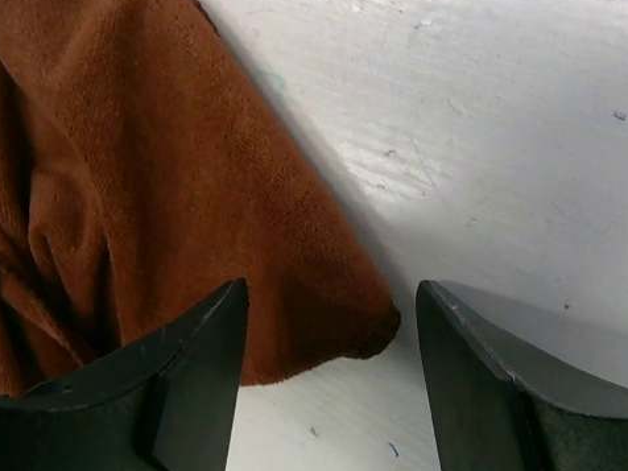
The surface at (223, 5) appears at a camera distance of 6.4 inches.
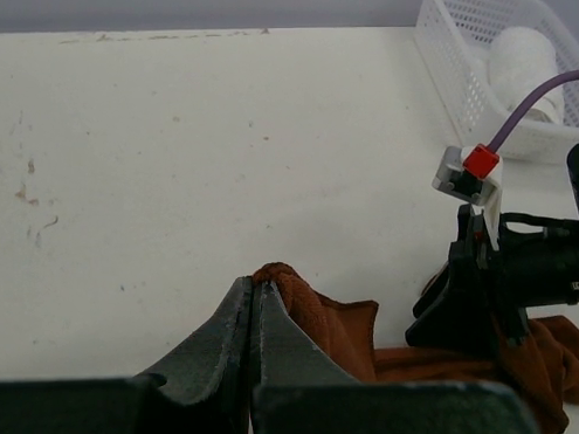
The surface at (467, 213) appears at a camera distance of 15.1 inches.
